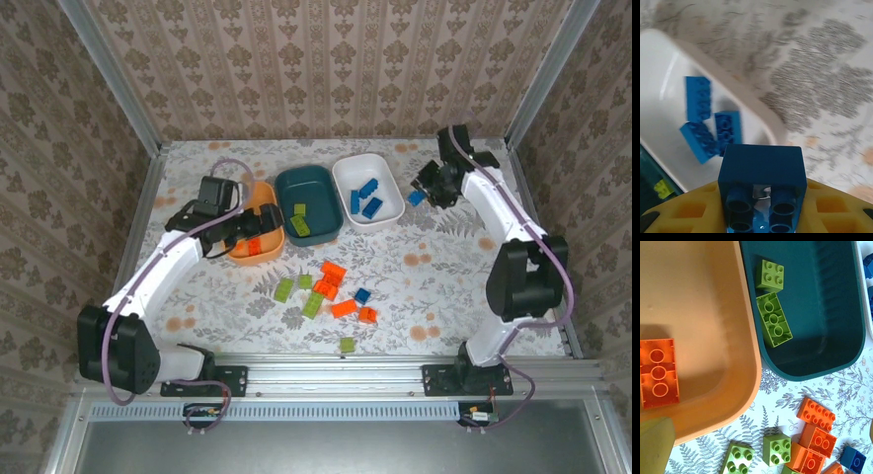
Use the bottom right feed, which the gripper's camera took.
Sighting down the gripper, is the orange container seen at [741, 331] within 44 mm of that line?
Yes
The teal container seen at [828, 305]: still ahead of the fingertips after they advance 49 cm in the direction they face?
No
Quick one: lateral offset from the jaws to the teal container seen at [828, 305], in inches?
3.5 in to the right
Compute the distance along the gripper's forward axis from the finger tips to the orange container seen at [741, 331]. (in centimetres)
12.1 cm
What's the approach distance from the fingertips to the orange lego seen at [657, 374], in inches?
3.5 in
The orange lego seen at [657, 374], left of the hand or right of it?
Left
